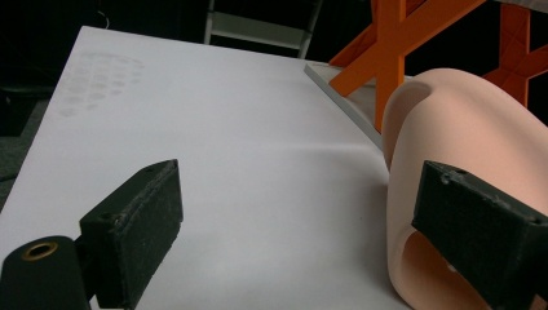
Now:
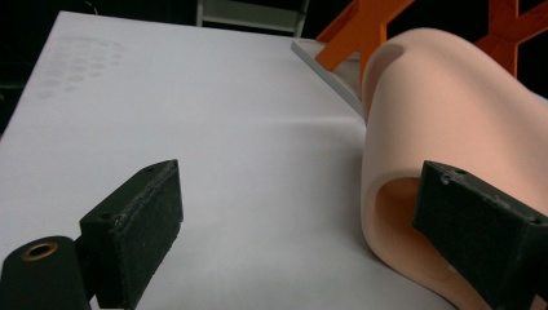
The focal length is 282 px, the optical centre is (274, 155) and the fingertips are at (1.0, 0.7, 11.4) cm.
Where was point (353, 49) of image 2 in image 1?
[370, 77]
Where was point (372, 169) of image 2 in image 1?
[401, 208]
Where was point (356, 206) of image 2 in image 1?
[377, 241]
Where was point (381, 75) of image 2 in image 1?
[408, 113]
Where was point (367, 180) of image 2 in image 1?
[394, 217]
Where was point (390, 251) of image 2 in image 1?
[417, 295]
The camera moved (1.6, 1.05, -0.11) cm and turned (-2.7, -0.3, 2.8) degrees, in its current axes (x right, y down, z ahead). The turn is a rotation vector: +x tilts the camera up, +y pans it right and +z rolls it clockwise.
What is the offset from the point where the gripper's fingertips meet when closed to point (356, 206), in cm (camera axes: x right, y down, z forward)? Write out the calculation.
Match in image 1: (377, 241)
Lens distortion: small
Corrected for the turn = (377, 241) rotated by (2.7, 0.3, -2.8) degrees = (381, 222)
Shift in x = 381 - 356 = 25 px
Pixels from centre = 381 - 274 = 107 px
Depth = (focal length * move right - pixels from centre * move ahead) / shift = (282 * 1.6 - 107 * (-0.11)) / 25 = (451.2 - (-11.77)) / 25 = 462.97 / 25 = 18.5 cm
Right of the camera = (x - centre x) * depth / focal length = (356 - 274) * 18.5 / 282 = 5.4 cm
Down from the camera = (y - centre y) * depth / focal length = (206 - 155) * 18.5 / 282 = 3.3 cm
Offset = (right, down, depth) - fingertips = (5.4, 3.3, 18.5) - (1.0, 0.7, 11.4) = (4.4, 2.6, 7.1) cm
If I closed now, would that point be between the fingertips? no
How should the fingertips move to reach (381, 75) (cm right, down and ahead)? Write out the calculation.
Match in image 1: (408, 113)
Lens distortion: small
Corrected for the turn = (408, 113) rotated by (2.7, 0.3, -2.8) degrees = (408, 93)
Shift in x = 408 - 381 = 27 px
Pixels from centre = 408 - 274 = 134 px
Depth = (focal length * move right - pixels from centre * move ahead) / shift = (282 * 1.6 - 134 * (-0.11)) / 27 = (451.2 - (-14.74)) / 27 = 465.94 / 27 = 17.3 cm
Right of the camera = (x - centre x) * depth / focal length = (381 - 274) * 17.3 / 282 = 6.6 cm
Down from the camera = (y - centre y) * depth / focal length = (75 - 155) * 17.3 / 282 = -4.9 cm
Offset = (right, down, depth) - fingertips = (6.6, -4.9, 17.3) - (1.0, 0.7, 11.4) = (5.6, -5.6, 5.9) cm
If I closed now, would that point be between the fingertips? no
